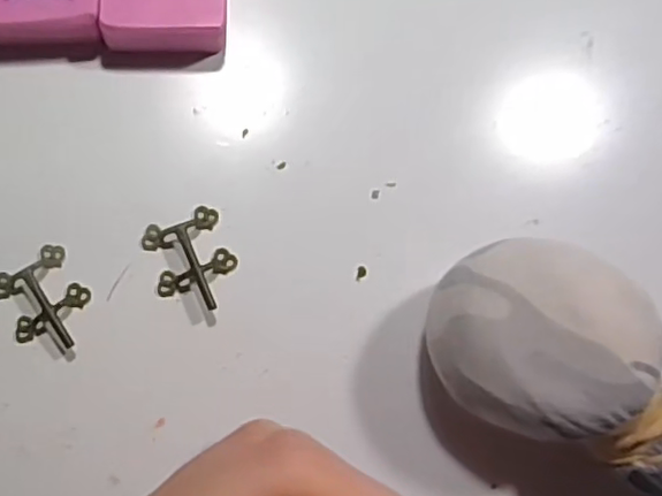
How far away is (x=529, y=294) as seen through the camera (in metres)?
0.205

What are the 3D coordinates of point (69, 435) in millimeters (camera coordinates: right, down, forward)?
(-87, 62, 215)

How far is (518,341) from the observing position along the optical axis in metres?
0.202

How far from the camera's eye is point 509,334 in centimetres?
20.3

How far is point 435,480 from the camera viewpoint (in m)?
0.233

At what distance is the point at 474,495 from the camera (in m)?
0.235

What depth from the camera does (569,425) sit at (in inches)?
8.00

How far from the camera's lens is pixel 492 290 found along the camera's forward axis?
206mm

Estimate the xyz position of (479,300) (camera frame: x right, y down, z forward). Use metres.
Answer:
(0.038, 0.015, 0.206)

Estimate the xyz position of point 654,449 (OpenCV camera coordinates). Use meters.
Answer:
(0.084, 0.056, 0.212)

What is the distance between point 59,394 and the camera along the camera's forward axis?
0.713 feet

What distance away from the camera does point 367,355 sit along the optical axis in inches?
9.32
